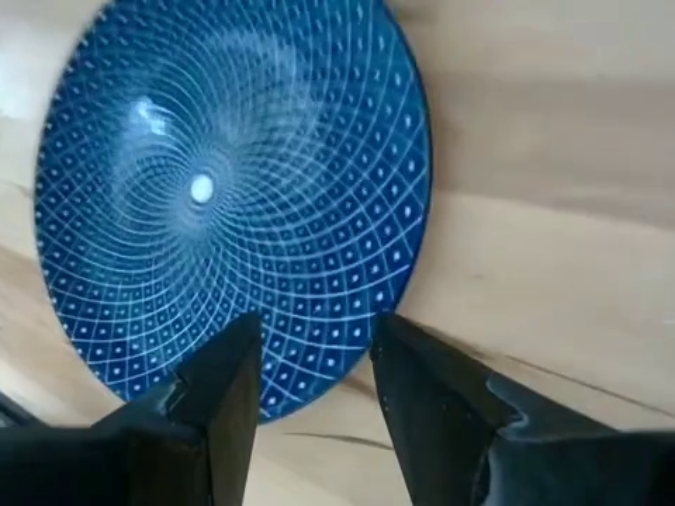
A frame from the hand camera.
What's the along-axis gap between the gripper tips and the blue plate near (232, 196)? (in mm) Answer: 106 mm
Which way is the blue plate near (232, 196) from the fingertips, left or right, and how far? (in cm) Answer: 3.3 cm to the left
